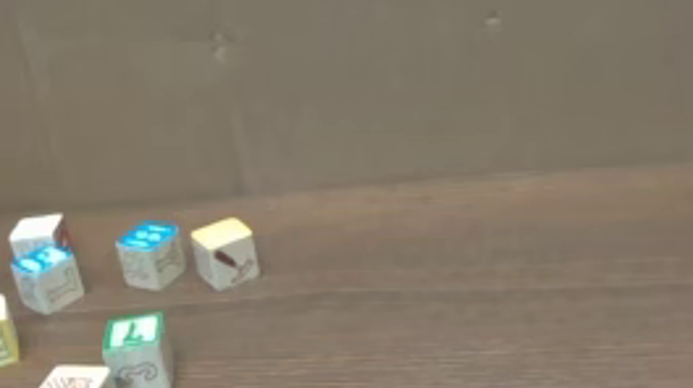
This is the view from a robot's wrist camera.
Point (652, 255) nearer to the lens than point (143, 200)?
a) No
b) Yes

b

What's the range from the camera to point (98, 155)?
a) 17.6 inches
b) 11.9 inches
c) 25.9 inches

c

If I'm looking through this camera, how far away is point (106, 100)?
a) 110.3 inches
b) 12.0 inches
c) 52.6 inches
d) 25.1 inches

d

